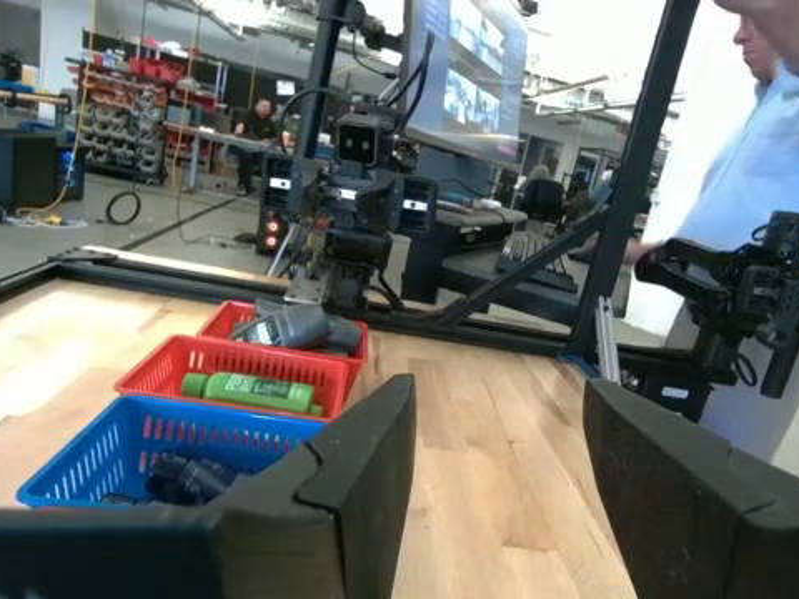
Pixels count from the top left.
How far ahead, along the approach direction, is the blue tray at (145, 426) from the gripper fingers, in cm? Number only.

21.8

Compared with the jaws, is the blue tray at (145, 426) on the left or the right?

left

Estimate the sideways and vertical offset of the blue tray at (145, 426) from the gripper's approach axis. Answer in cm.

left: 22.0, down: 14.6

